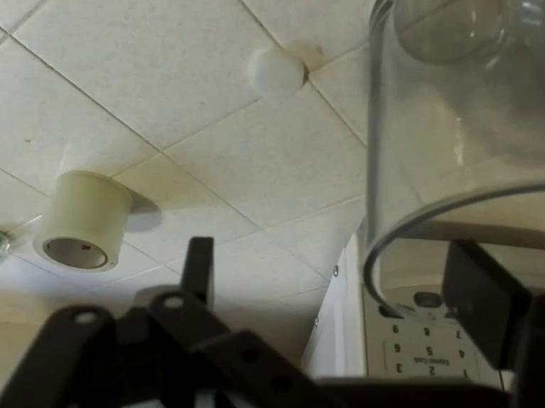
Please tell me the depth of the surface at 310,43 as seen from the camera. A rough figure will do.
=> 261 mm
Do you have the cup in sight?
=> Yes
